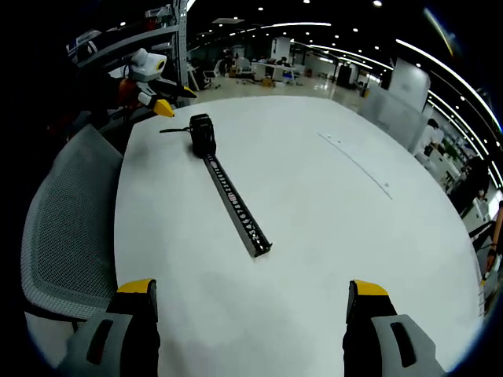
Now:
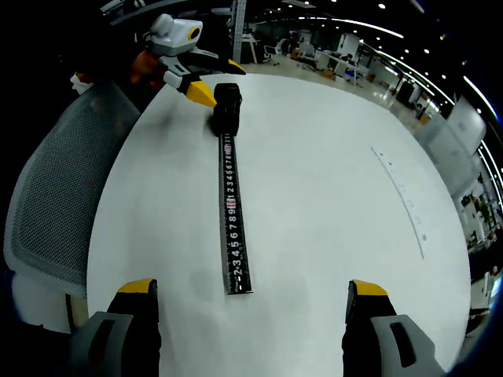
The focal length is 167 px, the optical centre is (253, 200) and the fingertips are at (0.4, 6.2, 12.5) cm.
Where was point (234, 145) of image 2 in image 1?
[217, 161]
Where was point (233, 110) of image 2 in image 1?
[209, 137]
